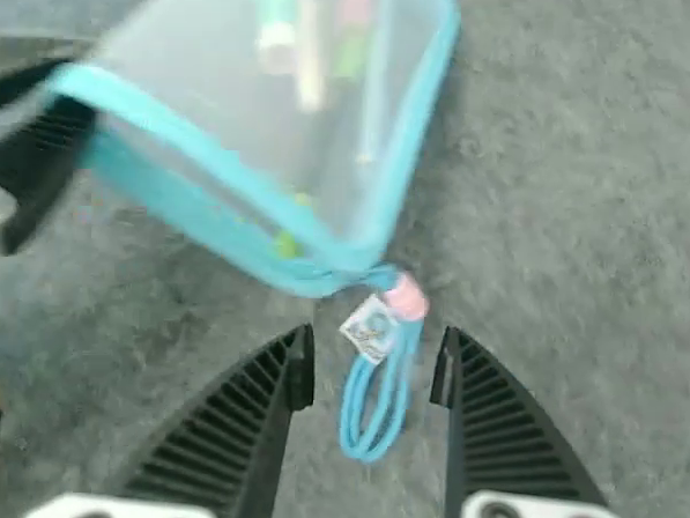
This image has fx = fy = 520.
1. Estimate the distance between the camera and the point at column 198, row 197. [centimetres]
23.6
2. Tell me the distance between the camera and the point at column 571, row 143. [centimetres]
31.5
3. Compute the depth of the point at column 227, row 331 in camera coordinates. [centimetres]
28.5
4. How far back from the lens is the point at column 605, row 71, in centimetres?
32.2
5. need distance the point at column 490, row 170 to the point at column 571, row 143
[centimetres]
5.5
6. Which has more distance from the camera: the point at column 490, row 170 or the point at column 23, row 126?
point at column 490, row 170
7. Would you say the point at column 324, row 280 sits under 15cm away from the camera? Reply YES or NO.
NO.
